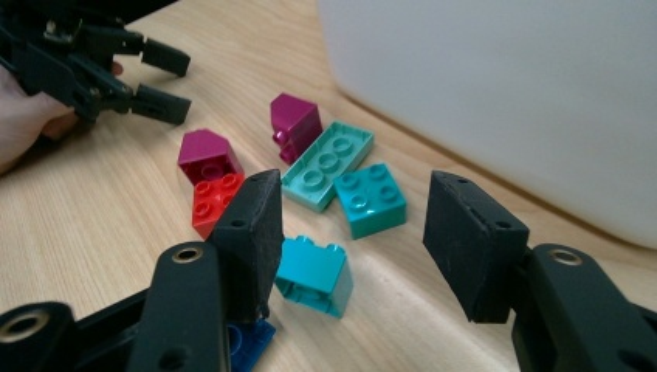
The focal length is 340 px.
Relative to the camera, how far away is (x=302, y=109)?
216 millimetres

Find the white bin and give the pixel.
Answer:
(496, 86)

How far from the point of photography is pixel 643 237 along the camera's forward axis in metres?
0.143

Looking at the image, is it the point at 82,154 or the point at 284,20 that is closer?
the point at 82,154

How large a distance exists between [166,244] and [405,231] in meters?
0.143

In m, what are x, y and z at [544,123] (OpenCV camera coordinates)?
(0.092, -0.026, 0.141)

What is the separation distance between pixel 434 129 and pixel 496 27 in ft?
0.246

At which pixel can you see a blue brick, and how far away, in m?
[248, 341], 0.152 m

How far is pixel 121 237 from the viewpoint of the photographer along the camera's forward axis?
215 millimetres

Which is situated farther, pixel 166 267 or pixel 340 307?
pixel 340 307

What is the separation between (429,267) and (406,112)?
96 millimetres

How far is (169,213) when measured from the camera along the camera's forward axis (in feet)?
0.726

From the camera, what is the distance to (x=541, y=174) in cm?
16.0

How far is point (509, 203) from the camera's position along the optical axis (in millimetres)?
183

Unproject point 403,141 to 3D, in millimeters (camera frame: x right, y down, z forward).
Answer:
(51, -30, 227)

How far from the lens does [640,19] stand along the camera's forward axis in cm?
9.8

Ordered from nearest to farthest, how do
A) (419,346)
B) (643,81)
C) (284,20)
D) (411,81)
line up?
(643,81) < (419,346) < (411,81) < (284,20)

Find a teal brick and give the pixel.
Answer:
[313, 275]

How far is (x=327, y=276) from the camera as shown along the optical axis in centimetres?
14.1

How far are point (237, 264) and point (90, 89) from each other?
22.3cm
